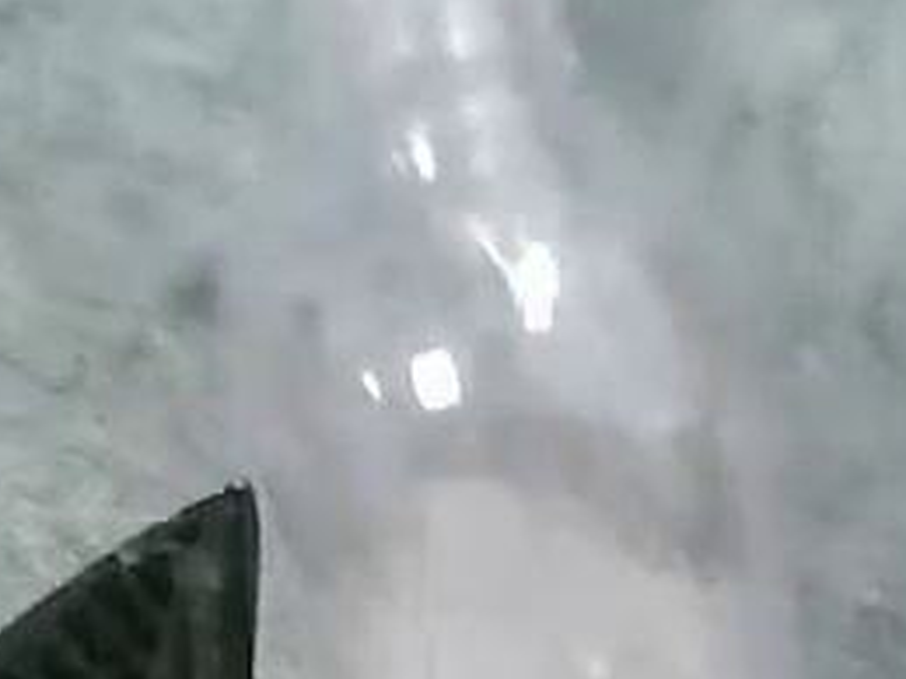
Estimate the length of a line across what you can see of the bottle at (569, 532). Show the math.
Actual span: about 5.0 cm
Edge pixels: (288, 594), (766, 489)
Span in the image = sqrt((766 - 288)^2 + (594 - 489)^2) = 489 px
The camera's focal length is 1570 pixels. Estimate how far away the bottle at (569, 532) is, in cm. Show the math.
Distance from the camera = focal length * actual span / span in the image = 1570 * 5.0 / 489 = 16.1 cm
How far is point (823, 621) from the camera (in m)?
0.166
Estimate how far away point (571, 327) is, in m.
0.154
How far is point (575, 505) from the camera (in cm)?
16.1
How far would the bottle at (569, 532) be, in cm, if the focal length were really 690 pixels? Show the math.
Distance from the camera = focal length * actual span / span in the image = 690 * 5.0 / 489 = 7.1 cm
